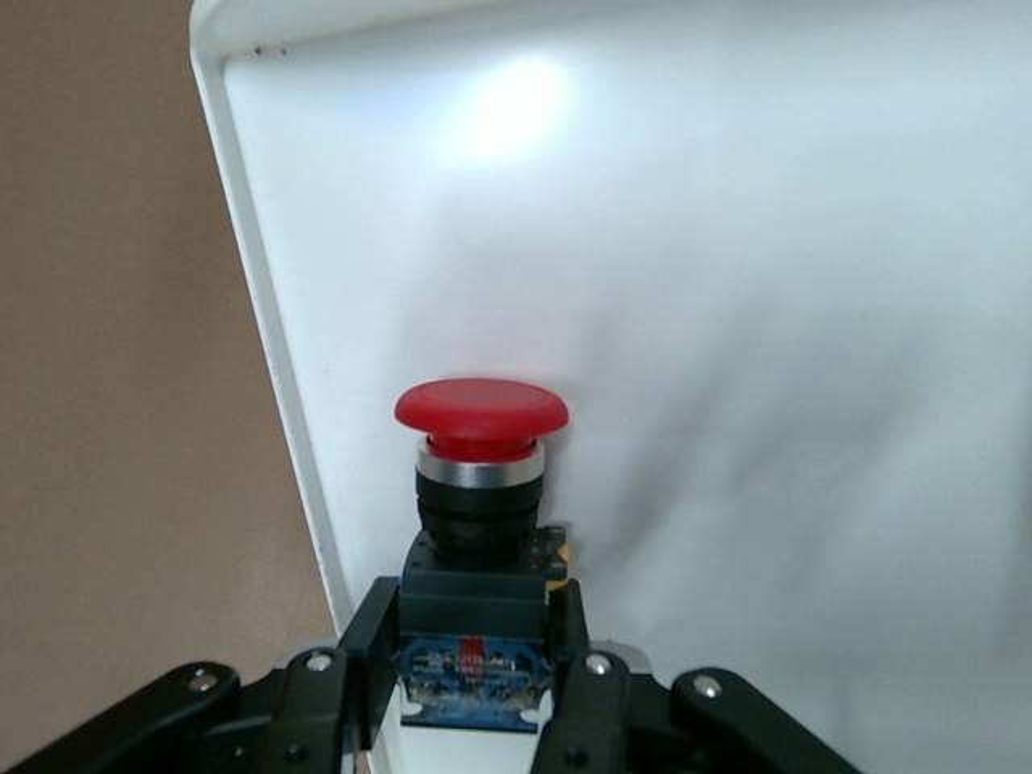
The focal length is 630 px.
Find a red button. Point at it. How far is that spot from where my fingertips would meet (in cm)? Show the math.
Where the fingertips would meet: pixel (479, 616), depth ≈ 16.4 cm
Red button: pixel (478, 420), depth ≈ 13.4 cm
Forward = object depth - fingertip depth = 13.4 - 16.4 = -3.0 cm
Right of the fingertips ≈ 0.2 cm
Down from the fingertips ≈ -5.3 cm
Distance = √(forward² + right² + down²) = √((-3.0)² + 0.2² + (-5.3)²) = 6.1 cm
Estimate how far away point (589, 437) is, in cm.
16.1
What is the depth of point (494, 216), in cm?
14.9
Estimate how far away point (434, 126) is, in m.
0.14
